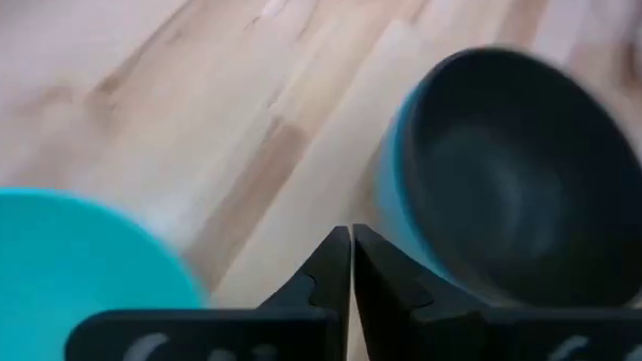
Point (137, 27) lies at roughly 9.1 inches from the camera.
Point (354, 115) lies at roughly 10.4 inches from the camera.
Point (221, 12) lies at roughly 10.0 inches from the camera.
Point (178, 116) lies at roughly 8.8 inches from the camera.
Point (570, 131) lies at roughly 8.7 inches from the camera.
